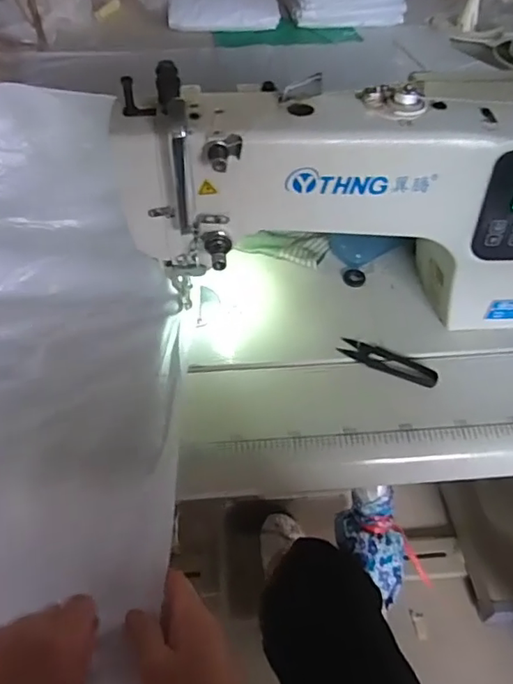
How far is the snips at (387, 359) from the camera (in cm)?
55.4
